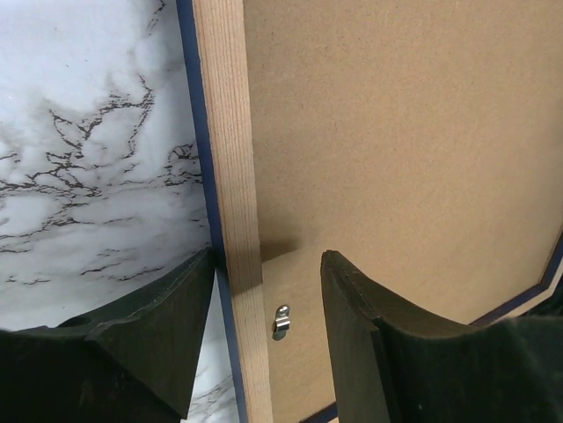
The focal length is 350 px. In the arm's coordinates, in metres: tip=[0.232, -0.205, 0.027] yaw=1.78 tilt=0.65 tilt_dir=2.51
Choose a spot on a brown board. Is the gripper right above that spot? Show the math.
Brown board: pixel (407, 118)
Spot straight below the gripper: (259, 249)
Offset right in the picture ≈ 0.081 m
Offset up in the picture ≈ 0.051 m
Picture right, in the arm's axes = (cos(yaw), sin(yaw)) = (cos(1.78), sin(1.78)) = (-0.208, 0.978)
Picture up, in the arm's axes = (-sin(yaw), cos(yaw)) = (-0.978, -0.208)
Move = offset right × picture right + offset up × picture up = 0.081 × (-0.208, 0.978) + 0.051 × (-0.978, -0.208) = (-0.067, 0.069) m
Goal = tip + move = (0.232, -0.205) + (-0.067, 0.069) = (0.165, -0.136) m
Distance to move = √((-0.067)² + 0.069²) = 0.096 m
Lined up (within 0.02 m)? 0.096 ≥ 0.02, so no
